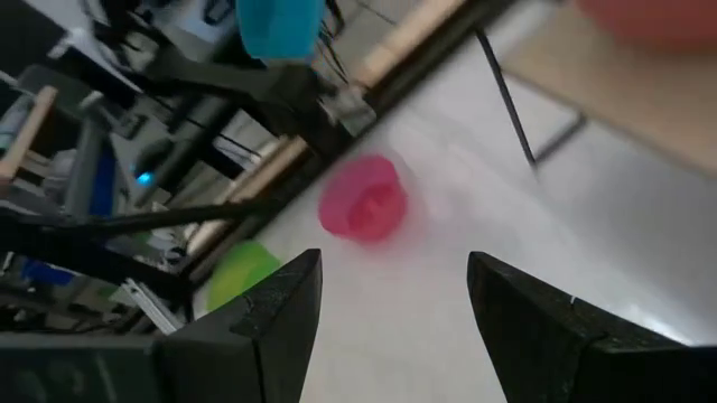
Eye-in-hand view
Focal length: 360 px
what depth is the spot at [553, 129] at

411 mm

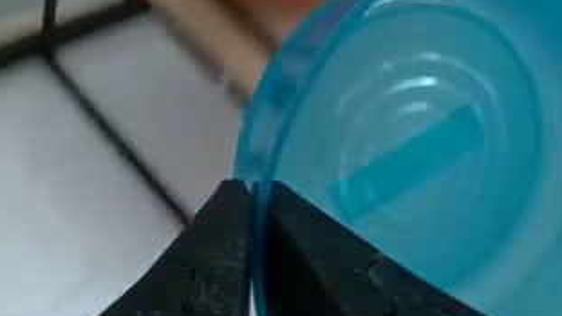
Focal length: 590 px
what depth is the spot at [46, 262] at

371 mm

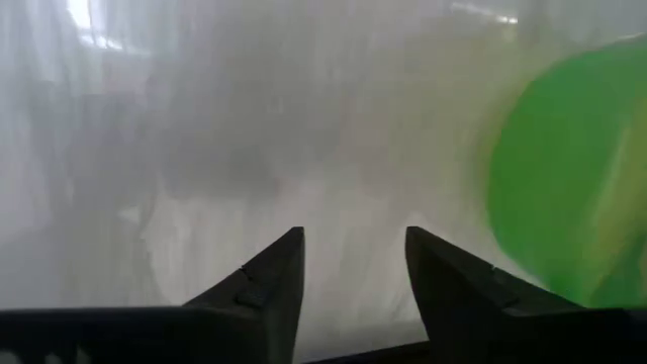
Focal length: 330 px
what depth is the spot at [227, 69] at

115 mm

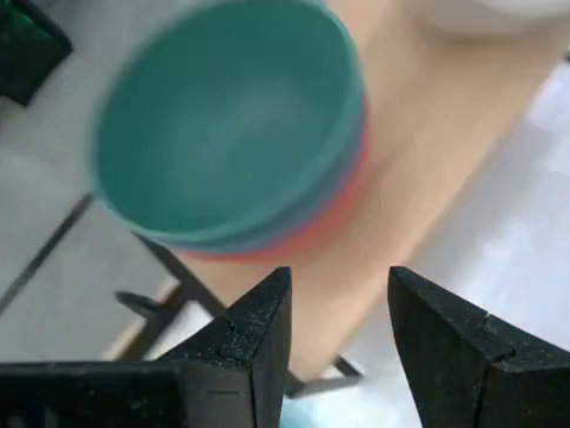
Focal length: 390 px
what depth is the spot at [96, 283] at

1529 mm

